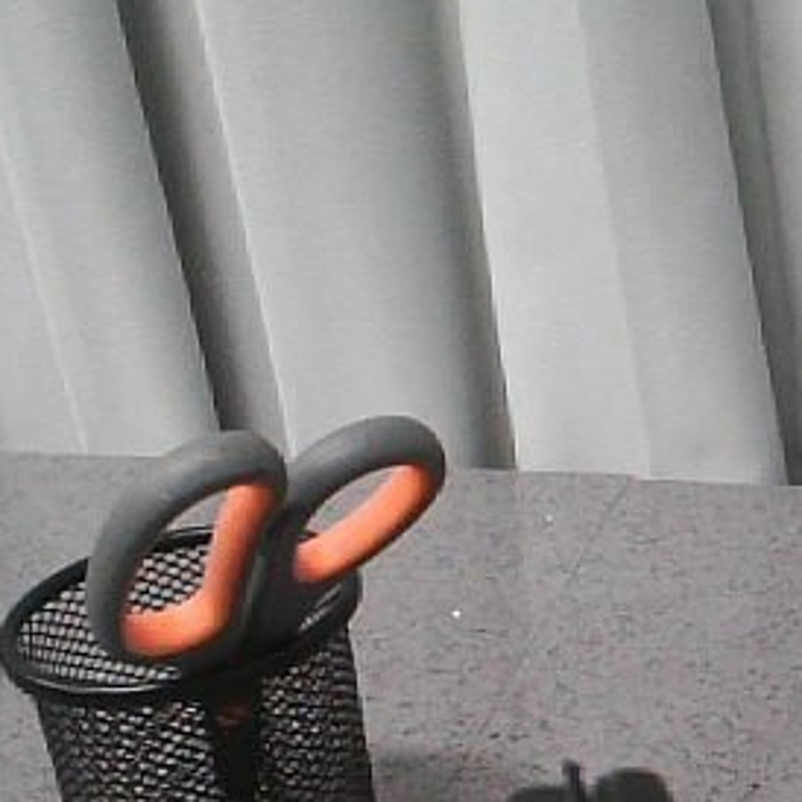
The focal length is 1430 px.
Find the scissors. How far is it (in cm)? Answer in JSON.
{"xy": [270, 569], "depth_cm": 30.7}
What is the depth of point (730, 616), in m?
0.535
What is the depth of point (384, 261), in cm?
67.2
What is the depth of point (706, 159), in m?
0.611
